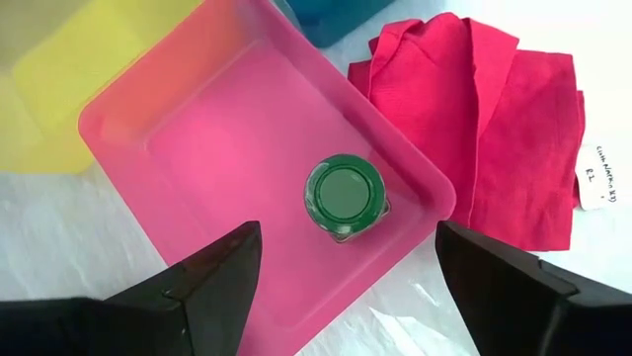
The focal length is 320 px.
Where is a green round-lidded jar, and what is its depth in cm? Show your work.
Location: (345, 196)
Edges: (324, 159), (364, 229)
Apparent size = sqrt((364 - 324)**2 + (229 - 159)**2) = 81 px
True size ~ 4.3 cm
Depth = focal length * true size / apparent size = 320 * 4.3 / 81 = 17.0 cm
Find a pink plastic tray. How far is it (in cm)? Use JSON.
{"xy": [129, 129], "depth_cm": 30.7}
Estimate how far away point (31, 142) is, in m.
0.325
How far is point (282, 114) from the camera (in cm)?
30.8
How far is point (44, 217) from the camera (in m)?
0.329
